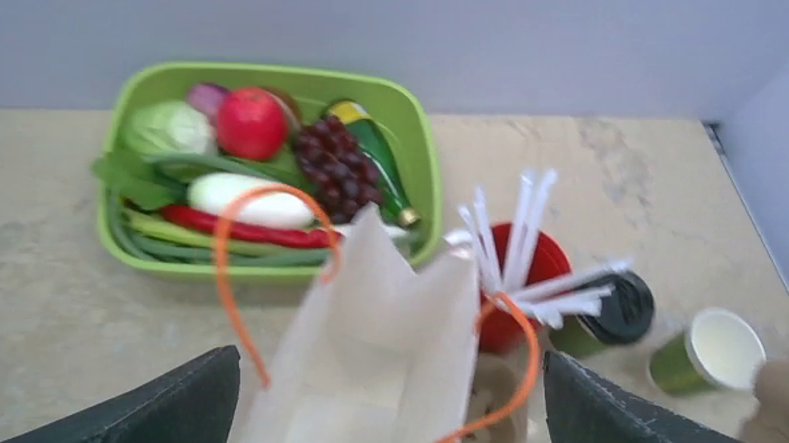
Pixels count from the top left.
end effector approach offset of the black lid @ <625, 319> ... 9.5 inches
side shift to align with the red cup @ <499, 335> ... right 3.6 inches
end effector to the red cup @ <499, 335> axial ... 8.5 inches
